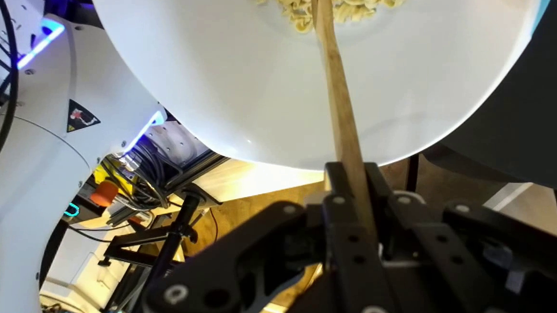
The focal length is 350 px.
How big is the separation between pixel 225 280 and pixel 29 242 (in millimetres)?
349

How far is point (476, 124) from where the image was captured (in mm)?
443

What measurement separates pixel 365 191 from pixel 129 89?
0.381 meters

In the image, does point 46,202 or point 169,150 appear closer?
point 46,202

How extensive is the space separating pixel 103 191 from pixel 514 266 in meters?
0.679

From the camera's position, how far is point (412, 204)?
124mm

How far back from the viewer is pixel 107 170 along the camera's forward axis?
64.5 cm

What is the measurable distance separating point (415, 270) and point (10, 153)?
382 mm

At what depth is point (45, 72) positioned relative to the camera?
393 millimetres

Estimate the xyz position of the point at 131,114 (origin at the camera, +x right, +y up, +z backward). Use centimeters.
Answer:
(-18.5, 5.3, -44.9)

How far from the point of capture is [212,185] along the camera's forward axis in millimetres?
721

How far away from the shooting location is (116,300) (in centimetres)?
207.4

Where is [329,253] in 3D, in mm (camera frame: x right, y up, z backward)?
(14, -28, -99)

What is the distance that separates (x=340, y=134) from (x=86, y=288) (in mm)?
2021

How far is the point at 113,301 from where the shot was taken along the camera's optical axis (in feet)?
6.733

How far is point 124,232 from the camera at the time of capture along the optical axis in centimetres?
100.9

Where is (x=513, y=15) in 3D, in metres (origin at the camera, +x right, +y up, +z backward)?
(0.127, 0.076, -0.185)

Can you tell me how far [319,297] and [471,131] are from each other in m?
0.450

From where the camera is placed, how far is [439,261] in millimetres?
87

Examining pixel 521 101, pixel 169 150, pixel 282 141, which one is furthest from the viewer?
pixel 169 150

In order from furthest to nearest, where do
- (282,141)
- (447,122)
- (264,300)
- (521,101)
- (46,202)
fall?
(521,101), (46,202), (282,141), (447,122), (264,300)

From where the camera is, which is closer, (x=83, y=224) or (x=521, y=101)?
(x=521, y=101)

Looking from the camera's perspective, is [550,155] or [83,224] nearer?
[550,155]
